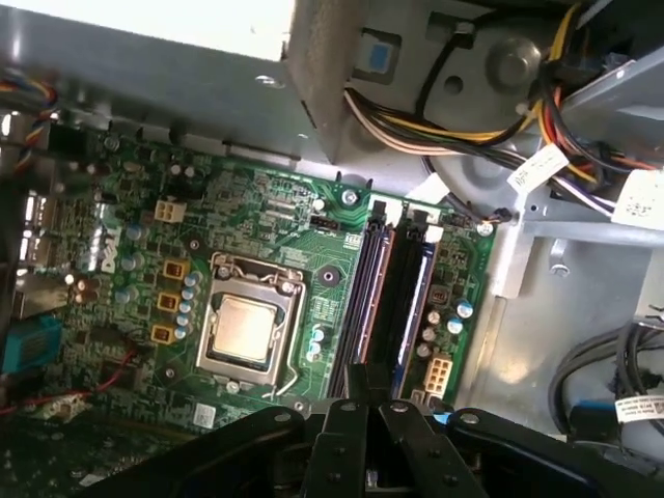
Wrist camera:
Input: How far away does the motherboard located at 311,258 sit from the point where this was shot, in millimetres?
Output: 220 mm
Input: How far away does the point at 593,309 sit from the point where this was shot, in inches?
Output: 9.1 in
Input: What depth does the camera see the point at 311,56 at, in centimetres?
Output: 9.7 cm
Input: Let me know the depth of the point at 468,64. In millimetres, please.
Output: 216 mm
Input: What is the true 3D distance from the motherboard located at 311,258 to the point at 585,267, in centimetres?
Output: 15.4 cm
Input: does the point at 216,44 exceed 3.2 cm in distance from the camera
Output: yep
